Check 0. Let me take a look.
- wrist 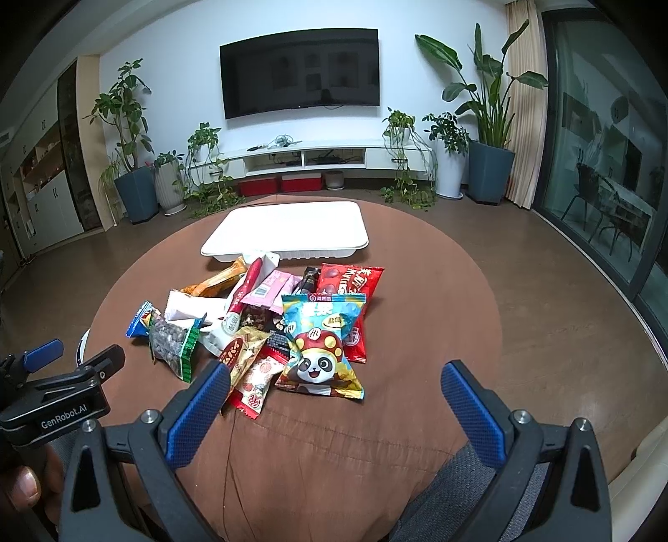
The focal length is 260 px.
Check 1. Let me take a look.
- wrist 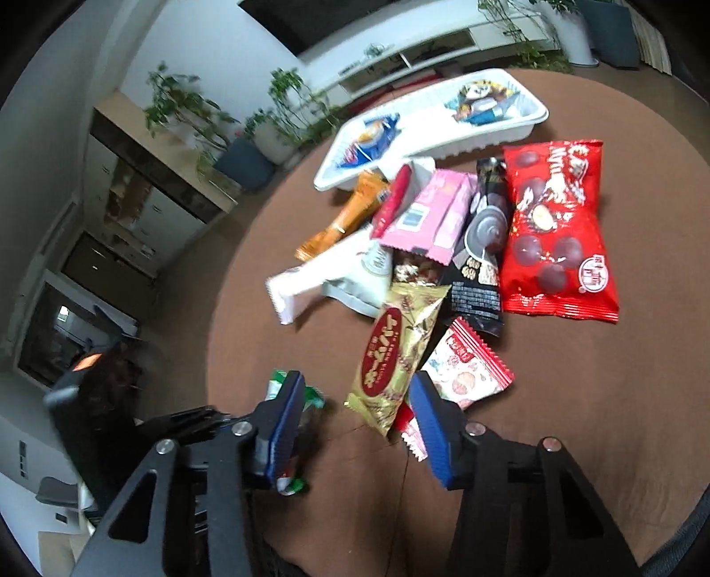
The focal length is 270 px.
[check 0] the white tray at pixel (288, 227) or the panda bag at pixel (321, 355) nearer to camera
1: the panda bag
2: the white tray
1
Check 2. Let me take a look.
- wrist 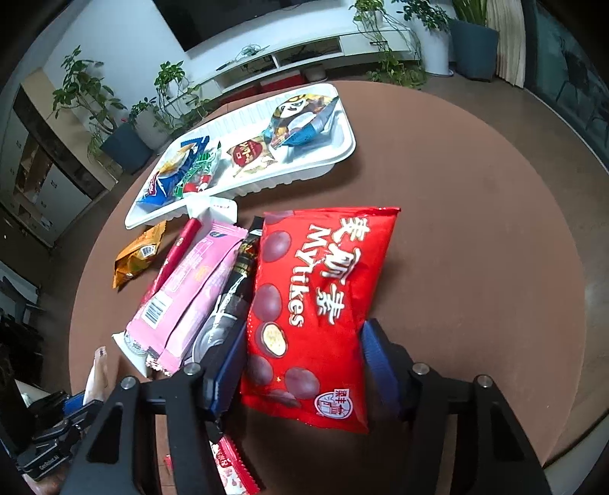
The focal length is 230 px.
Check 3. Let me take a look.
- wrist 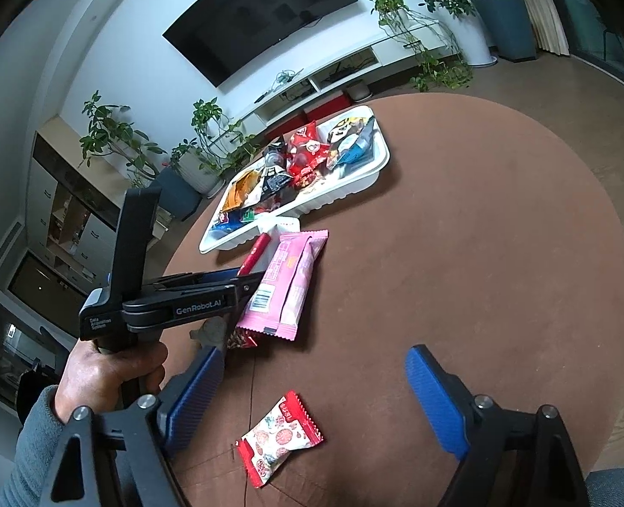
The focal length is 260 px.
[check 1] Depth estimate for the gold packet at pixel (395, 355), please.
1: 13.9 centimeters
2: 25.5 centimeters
1
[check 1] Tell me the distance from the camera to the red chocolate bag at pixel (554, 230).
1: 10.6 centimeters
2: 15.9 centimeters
1
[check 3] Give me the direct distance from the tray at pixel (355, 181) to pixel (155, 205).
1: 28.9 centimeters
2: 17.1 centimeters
2
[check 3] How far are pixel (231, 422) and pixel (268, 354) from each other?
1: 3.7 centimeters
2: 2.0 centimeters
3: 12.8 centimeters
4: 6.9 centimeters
4
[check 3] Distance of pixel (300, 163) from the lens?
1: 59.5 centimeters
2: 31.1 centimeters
2
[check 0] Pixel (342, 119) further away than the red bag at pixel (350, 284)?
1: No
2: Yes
2
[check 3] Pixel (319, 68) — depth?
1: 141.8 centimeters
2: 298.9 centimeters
1
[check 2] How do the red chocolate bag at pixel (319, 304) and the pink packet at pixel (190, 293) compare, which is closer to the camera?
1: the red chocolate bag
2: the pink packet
1
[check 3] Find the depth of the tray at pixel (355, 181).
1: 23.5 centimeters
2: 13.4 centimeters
1
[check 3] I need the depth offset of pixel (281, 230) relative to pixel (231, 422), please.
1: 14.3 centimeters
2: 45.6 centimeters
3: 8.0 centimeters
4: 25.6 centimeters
3
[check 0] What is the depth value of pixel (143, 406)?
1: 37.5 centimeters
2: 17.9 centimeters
2
